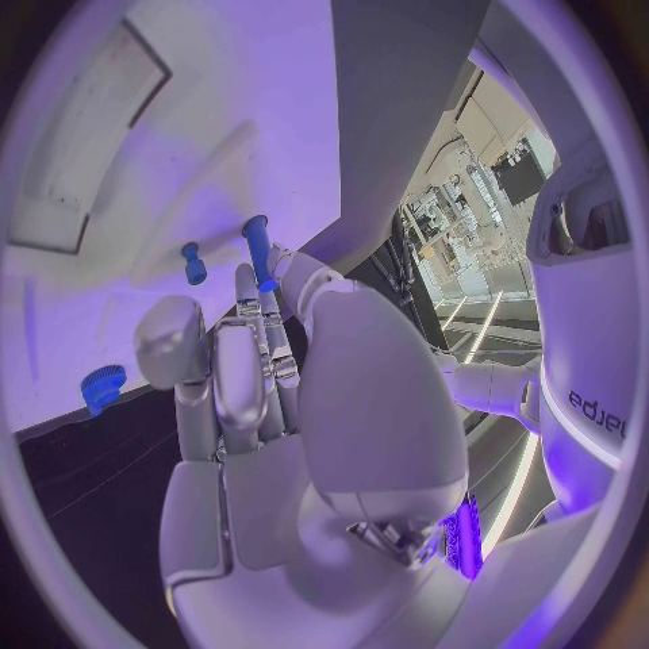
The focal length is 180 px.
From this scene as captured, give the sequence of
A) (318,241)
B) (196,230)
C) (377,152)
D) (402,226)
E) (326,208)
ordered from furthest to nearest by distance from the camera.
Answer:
(402,226) > (318,241) > (326,208) > (377,152) > (196,230)

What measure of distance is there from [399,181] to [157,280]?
1.020 ft

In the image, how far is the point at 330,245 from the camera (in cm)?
30.5

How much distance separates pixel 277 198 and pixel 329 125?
58mm

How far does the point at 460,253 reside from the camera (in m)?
2.90

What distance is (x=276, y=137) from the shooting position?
0.08 m

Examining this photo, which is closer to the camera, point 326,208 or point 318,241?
point 326,208

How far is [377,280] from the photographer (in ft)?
2.19

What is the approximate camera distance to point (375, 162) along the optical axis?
0.16 metres

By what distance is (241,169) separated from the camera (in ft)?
0.28

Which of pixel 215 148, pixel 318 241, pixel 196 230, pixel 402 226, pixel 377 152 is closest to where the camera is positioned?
pixel 215 148

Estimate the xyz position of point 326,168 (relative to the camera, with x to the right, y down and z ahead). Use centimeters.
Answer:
(0.7, -10.4, 13.2)

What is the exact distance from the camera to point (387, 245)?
68.4 centimetres

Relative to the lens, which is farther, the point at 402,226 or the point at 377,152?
the point at 402,226

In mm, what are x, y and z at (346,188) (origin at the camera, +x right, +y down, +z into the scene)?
(31, -118, 178)

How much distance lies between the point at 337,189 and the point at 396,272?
0.58 m

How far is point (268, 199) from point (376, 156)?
12.0 cm

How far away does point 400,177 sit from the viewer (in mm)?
222

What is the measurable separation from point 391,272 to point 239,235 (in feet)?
2.16

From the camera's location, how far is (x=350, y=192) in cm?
19.2

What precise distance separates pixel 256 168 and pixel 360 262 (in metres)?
0.59

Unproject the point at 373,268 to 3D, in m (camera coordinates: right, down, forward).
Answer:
(0.210, -0.169, 0.662)

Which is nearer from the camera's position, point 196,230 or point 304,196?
point 196,230
